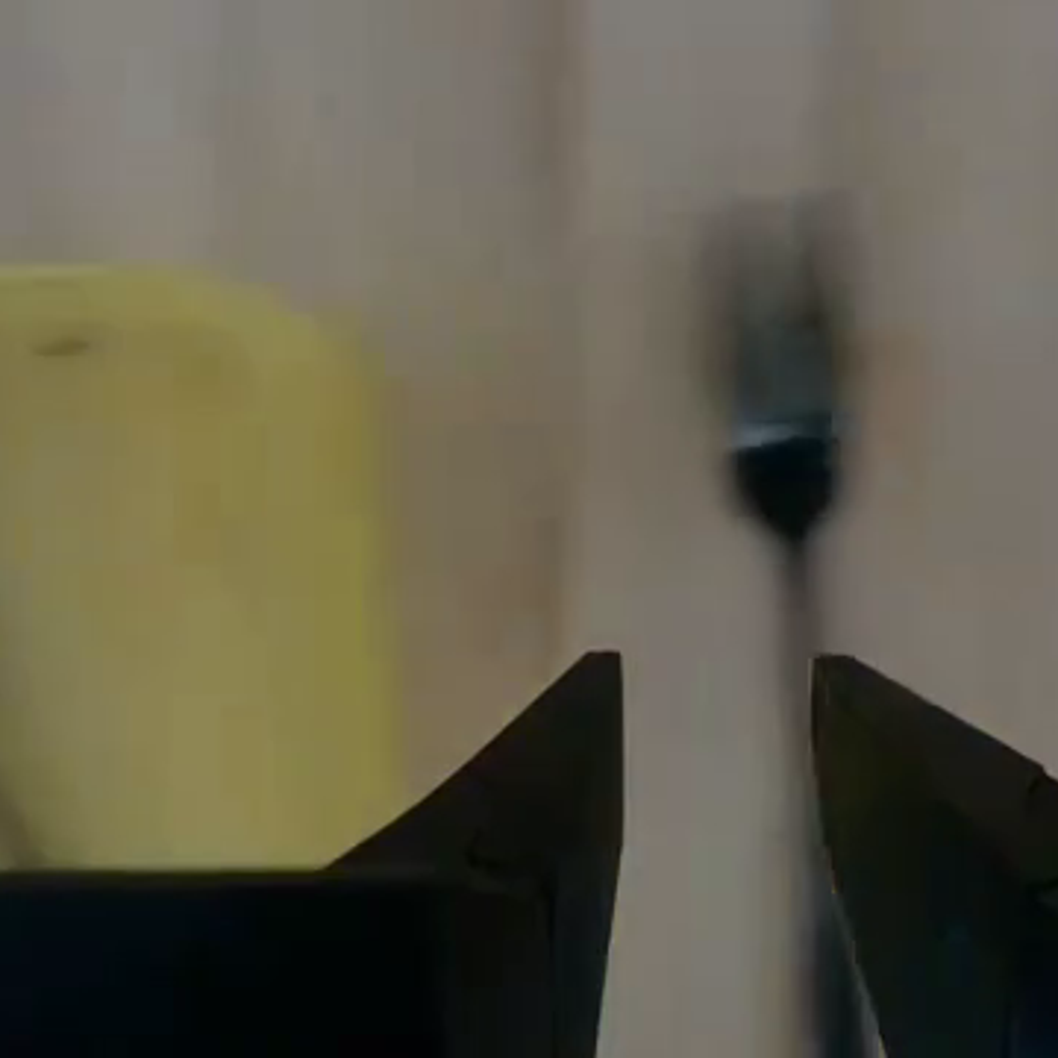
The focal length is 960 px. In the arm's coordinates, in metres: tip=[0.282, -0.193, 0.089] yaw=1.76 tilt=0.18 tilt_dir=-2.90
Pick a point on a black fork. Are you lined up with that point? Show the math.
Black fork: at (783, 442)
Going straight down, the gripper lands at: (702, 550)
Error right in the image ≈ 0.017 m
Error up in the image ≈ 0.023 m
Image right, in the arm's axes = (cos(yaw), sin(yaw)) = (cos(1.76), sin(1.76)) = (-0.188, 0.982)
Image up, in the arm's axes = (-sin(yaw), cos(yaw)) = (-0.982, -0.188)
Move = error right × image right + error up × image up = 0.017 × (-0.188, 0.982) + 0.023 × (-0.982, -0.188) = (-0.026, 0.012) m
Goal = tip + move = (0.282, -0.193) + (-0.026, 0.012) = (0.256, -0.181) m
Length of the move = √((-0.026)² + 0.012²) = 0.029 m
Lined up (within 0.02 m)? 0.029 ≥ 0.02, so no
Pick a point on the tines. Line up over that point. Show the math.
Tines: at (777, 283)
Going straight down, the gripper lands at: (702, 550)
Error right in the image ≈ 0.015 m
Error up in the image ≈ 0.056 m
Image right, in the arm's axes = (cos(yaw), sin(yaw)) = (cos(1.76), sin(1.76)) = (-0.188, 0.982)
Image up, in the arm's axes = (-sin(yaw), cos(yaw)) = (-0.982, -0.188)
Move = error right × image right + error up × image up = 0.015 × (-0.188, 0.982) + 0.056 × (-0.982, -0.188) = (-0.058, 0.004) m
Goal = tip + move = (0.282, -0.193) + (-0.058, 0.004) = (0.224, -0.189) m
Length of the move = √((-0.058)² + 0.004²) = 0.058 m
Lined up before the move (within 0.02 m)? 0.058 ≥ 0.02, so no
